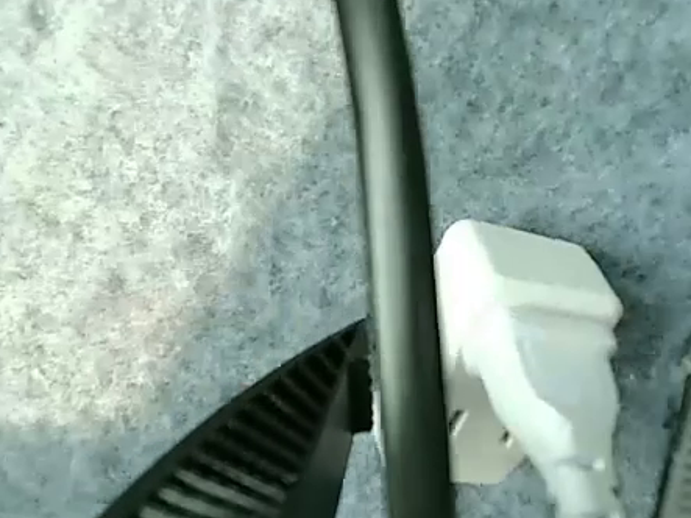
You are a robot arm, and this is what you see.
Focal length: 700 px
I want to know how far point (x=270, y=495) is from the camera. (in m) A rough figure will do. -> I'd say 0.09 metres.
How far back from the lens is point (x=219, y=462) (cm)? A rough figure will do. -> It's roughly 9 centimetres from the lens.
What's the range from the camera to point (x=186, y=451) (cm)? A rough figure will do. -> Depth: 10 centimetres.
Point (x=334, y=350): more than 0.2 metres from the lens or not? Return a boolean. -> False
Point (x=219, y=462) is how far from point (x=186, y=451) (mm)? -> It comes to 5 millimetres.
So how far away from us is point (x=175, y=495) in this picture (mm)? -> 90 millimetres.
